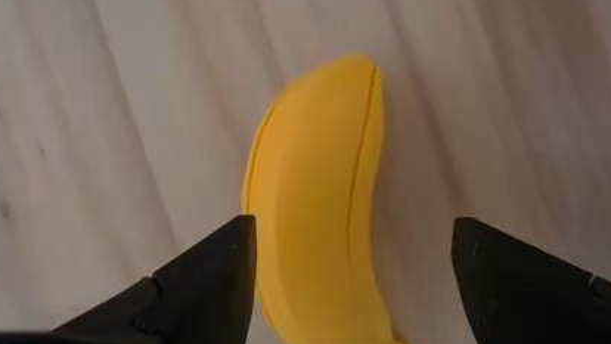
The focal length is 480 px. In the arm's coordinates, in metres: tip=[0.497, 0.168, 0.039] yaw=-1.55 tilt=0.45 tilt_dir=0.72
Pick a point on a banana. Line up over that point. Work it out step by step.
Banana: at (326, 222)
Going straight down, the gripper lands at: (374, 228)
Error right in the image ≈ -0.011 m
Error up in the image ≈ 0.002 m
Image right, in the arm's axes = (cos(yaw), sin(yaw)) = (cos(-1.55), sin(-1.55)) = (0.021, -1.000)
Image up, in the arm's axes = (-sin(yaw), cos(yaw)) = (1.000, 0.021)
Move = error right · image right + error up · image up = -0.011 · (0.021, -1.000) + 0.002 · (1.000, 0.021) = (0.002, 0.011) m
Target = tip + move = (0.497, 0.168) + (0.002, 0.011) = (0.499, 0.179) m
Length of the move = √(0.002² + 0.011²) = 0.011 m
Lined up before moving (within 0.02 m)? 0.011 < 0.02, so yes
